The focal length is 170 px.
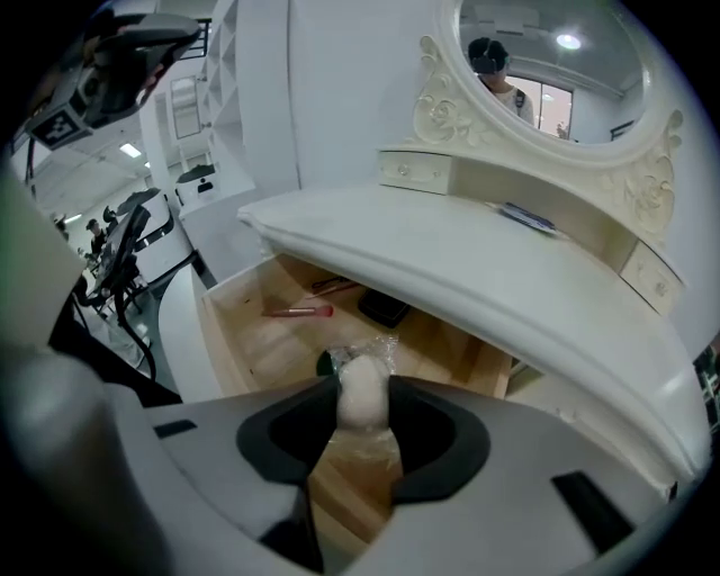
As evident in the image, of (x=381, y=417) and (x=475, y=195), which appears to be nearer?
(x=381, y=417)

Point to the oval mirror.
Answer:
(550, 56)

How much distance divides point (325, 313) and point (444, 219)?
203mm

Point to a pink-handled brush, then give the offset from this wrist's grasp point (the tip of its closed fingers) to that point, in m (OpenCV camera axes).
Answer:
(298, 313), offset (-0.088, -0.020, 0.142)

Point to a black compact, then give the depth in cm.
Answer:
(385, 308), 23.4 cm

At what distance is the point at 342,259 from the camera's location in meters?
0.123

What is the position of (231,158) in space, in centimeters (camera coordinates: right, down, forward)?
(-80.7, -82.7, 73.3)

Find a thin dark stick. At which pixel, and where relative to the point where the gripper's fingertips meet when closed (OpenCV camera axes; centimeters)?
(330, 284), offset (-4.8, -6.6, 18.8)

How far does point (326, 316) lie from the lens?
0.244 m

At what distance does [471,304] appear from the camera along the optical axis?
0.083m

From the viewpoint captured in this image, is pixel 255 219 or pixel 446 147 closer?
pixel 255 219

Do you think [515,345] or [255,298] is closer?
[515,345]

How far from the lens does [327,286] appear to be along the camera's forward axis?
11.46 inches

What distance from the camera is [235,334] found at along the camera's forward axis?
0.215 metres

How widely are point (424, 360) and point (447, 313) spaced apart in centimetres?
12.4

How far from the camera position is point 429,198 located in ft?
0.878

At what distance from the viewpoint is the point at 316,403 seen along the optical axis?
0.249 ft

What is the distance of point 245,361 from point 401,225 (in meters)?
0.246

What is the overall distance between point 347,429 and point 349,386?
0.029 meters

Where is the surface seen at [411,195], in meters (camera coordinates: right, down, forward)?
(0.092, -0.178, 0.282)

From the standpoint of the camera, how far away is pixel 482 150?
26.6cm
